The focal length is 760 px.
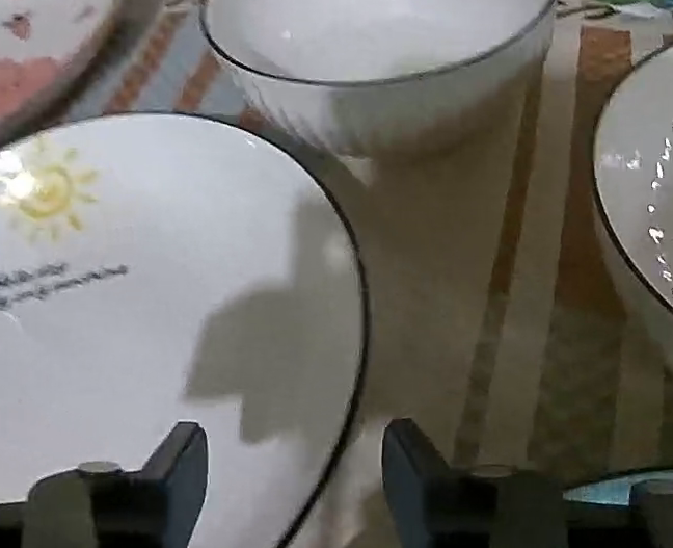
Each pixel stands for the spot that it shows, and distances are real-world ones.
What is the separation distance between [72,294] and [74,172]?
4.8 centimetres

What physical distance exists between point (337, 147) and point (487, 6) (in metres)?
0.082

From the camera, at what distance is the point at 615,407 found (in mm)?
197

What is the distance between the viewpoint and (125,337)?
24.0 centimetres

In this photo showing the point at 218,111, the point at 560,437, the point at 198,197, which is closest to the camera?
the point at 560,437

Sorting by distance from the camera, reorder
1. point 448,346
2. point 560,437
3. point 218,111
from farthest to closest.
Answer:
1. point 218,111
2. point 448,346
3. point 560,437

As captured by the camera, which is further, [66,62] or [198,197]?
[66,62]

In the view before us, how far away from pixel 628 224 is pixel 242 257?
4.69 inches

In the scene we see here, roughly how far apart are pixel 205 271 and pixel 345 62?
103mm

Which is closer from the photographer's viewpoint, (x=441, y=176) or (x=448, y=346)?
(x=448, y=346)

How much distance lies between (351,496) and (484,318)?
0.065 metres

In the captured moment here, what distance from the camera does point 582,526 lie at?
0.288ft

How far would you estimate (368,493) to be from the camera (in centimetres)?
19.6

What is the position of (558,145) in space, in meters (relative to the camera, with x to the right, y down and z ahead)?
(0.078, -0.045, 0.261)

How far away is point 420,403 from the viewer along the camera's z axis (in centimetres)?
21.0

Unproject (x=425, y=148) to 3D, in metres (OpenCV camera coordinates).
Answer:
(0.028, -0.040, 0.241)

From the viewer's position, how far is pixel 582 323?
0.215 metres

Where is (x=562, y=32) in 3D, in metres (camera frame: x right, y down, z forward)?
(0.094, -0.099, 0.300)

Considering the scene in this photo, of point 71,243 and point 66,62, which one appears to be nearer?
point 71,243

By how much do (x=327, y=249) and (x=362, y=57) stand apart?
0.104 meters

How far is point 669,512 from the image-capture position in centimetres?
8.3

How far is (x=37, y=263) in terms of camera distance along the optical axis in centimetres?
26.5

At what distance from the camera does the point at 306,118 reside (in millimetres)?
231
